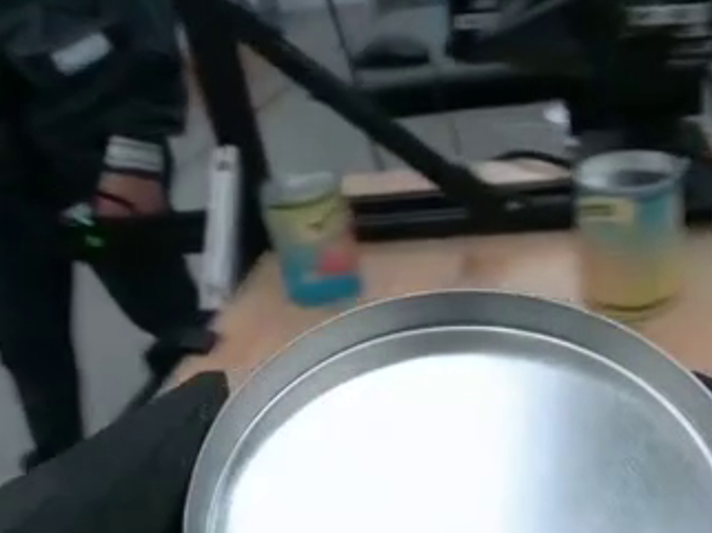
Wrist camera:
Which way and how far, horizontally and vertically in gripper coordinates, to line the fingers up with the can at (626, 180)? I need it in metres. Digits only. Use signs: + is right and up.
[0.141, -0.050]
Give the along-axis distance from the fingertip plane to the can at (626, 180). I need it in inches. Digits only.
14.1
